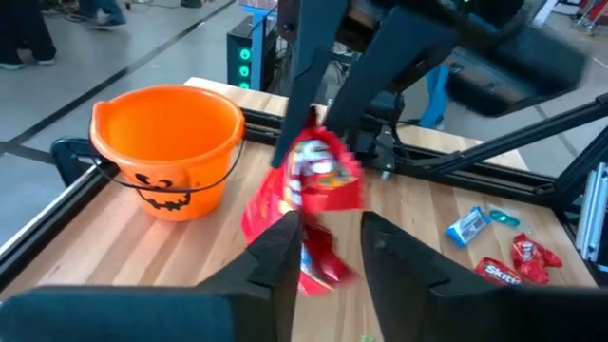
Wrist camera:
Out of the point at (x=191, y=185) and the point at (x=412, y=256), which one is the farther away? point at (x=191, y=185)
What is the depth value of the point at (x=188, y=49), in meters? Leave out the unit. 2.9
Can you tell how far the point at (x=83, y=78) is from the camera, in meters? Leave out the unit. 2.3
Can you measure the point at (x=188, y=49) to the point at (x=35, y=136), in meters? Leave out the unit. 1.5
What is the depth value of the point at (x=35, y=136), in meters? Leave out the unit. 1.8
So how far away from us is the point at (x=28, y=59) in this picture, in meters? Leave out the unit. 2.4
